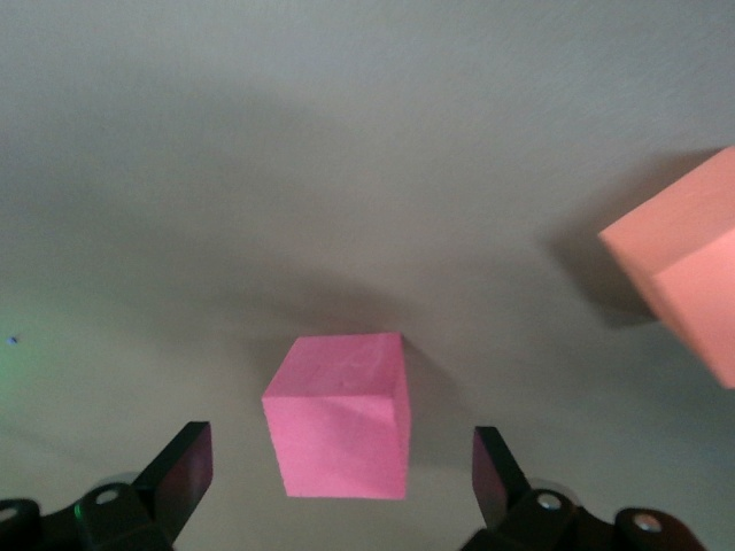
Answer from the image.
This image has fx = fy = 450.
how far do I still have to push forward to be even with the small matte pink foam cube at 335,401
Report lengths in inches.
Approximately 0.9 inches.

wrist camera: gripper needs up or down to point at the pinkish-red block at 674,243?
Up.

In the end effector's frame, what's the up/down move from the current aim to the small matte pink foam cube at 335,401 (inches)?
Up by 0.4 inches.

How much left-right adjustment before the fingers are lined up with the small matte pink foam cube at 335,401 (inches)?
Left by 0.2 inches.

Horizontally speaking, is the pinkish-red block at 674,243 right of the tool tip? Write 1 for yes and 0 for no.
1

